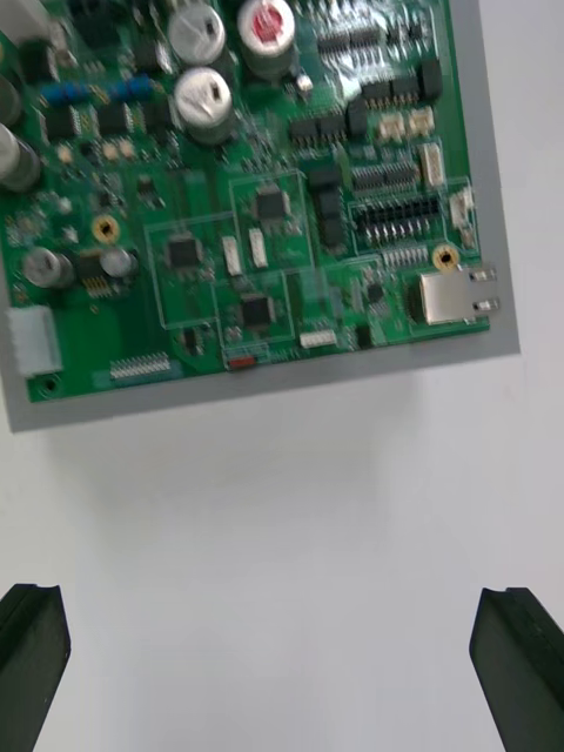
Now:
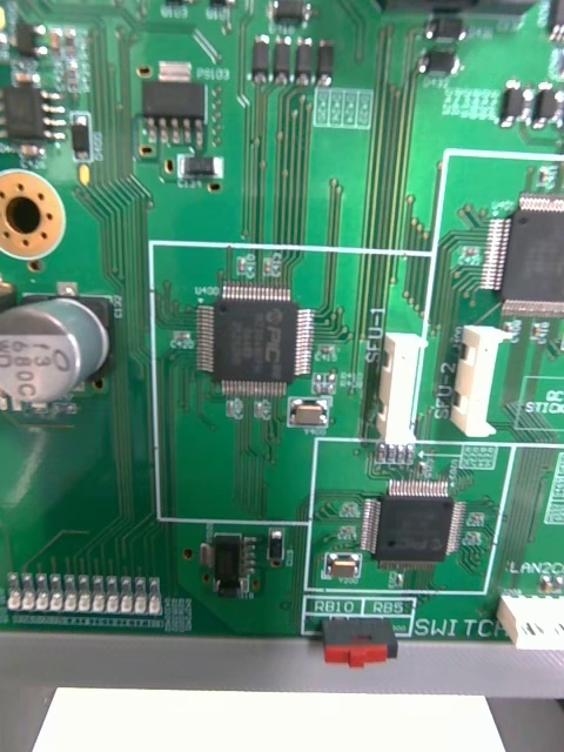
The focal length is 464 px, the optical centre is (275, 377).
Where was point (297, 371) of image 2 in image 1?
[200, 260]
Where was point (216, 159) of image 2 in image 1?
[161, 199]
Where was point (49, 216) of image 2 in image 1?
[114, 226]
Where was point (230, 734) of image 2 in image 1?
[277, 647]
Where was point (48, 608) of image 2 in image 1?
[127, 373]
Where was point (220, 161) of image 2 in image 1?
[162, 199]
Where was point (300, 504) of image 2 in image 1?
[212, 310]
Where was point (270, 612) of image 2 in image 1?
[211, 360]
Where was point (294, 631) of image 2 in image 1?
[222, 367]
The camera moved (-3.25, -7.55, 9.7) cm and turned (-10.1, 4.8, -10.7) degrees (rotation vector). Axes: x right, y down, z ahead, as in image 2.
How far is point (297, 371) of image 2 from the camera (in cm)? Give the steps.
Same point in image 1: (200, 260)
Lens distortion: small
Corrected for the turn = (200, 260) rotated by (10.1, -4.8, 10.7) degrees = (186, 149)
Shift in y = 149 - 371 = -222 px
Pixels from centre = 149 - 377 = -228 px
Depth = (focal length * move down - pixels from centre * move ahead) / shift = (464 * (-7.55) - (-228) * 9.7) / (-222) = (-3503.2 - (-2211.6)) / (-222) = -1291.6 / (-222) = 5.8 cm
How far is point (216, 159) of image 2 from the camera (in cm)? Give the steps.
Same point in image 1: (161, 199)
Lens distortion: small
Corrected for the turn = (161, 199) rotated by (10.1, -4.8, 10.7) degrees = (154, 67)
Shift in y = 67 - 159 = -92 px
Pixels from centre = 67 - 377 = -310 px
Depth = (focal length * move down - pixels from centre * move ahead) / shift = (464 * (-7.55) - (-310) * 9.7) / (-92) = (-3503.2 - (-3007)) / (-92) = -496.2 / (-92) = 5.4 cm
